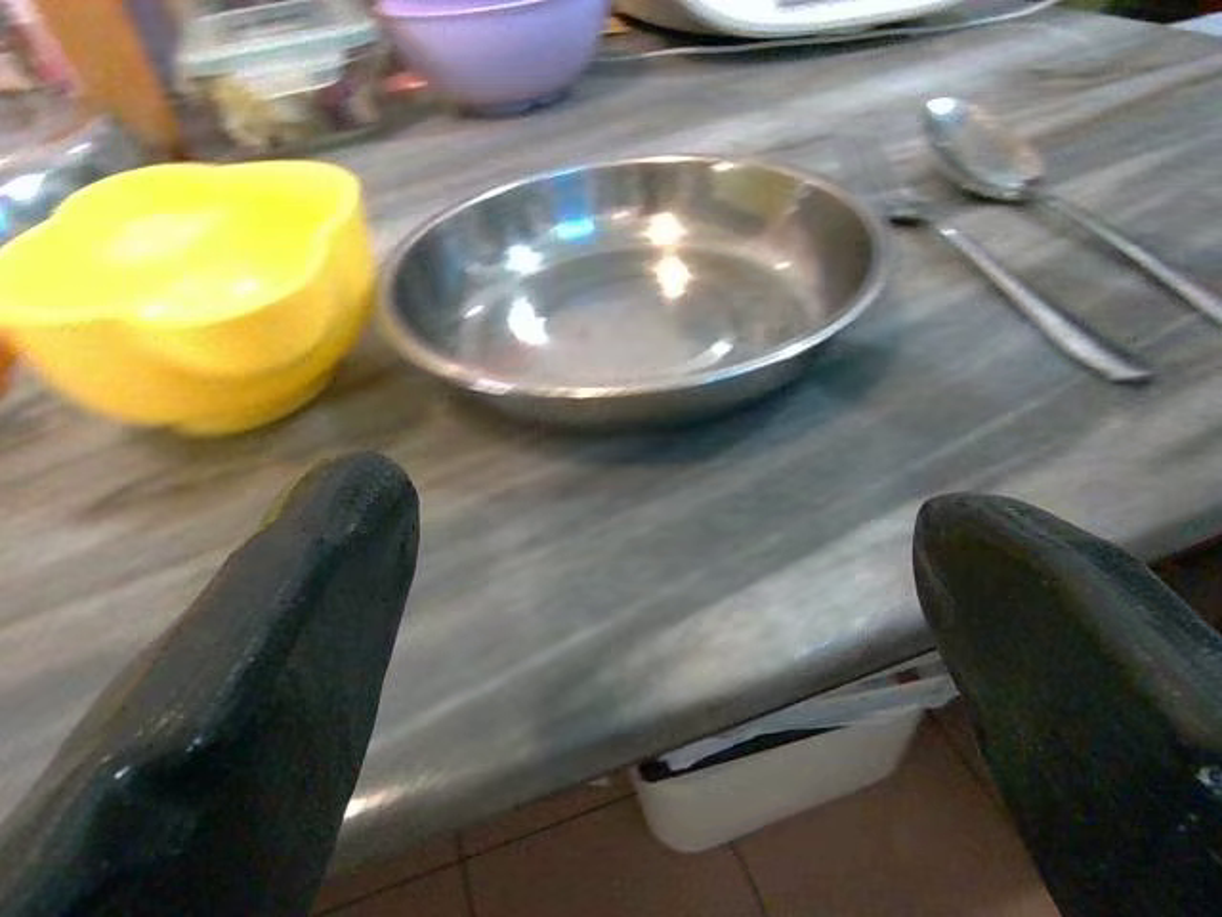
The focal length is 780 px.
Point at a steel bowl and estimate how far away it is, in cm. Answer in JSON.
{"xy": [631, 277], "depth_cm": 26.7}
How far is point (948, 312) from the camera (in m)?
0.239
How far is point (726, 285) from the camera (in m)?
0.257
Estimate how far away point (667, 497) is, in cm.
19.3
